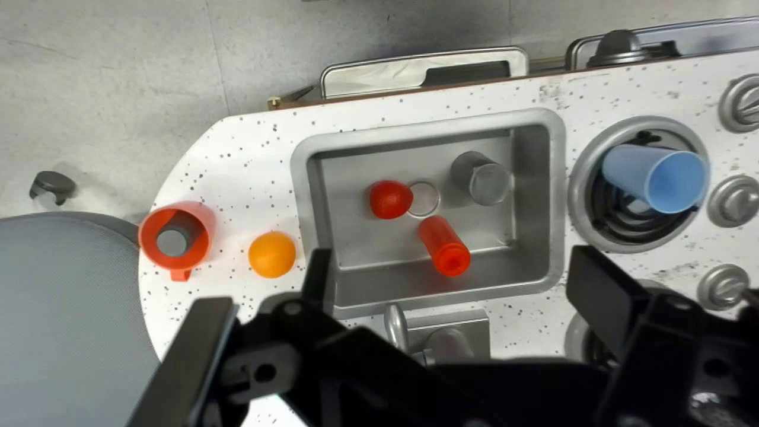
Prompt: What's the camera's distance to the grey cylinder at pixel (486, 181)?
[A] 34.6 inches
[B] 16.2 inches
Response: B

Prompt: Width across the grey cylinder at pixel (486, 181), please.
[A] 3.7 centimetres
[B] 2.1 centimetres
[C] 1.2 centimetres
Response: A

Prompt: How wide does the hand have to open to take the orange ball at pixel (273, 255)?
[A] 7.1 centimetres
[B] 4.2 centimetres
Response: B

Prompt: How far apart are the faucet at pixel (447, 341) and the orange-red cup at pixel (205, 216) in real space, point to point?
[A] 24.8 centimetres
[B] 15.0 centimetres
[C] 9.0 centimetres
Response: A

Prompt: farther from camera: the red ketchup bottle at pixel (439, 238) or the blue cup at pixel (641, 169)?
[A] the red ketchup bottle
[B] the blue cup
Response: A

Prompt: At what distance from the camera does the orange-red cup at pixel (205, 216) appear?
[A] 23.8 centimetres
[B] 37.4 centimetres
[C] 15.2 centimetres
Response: B

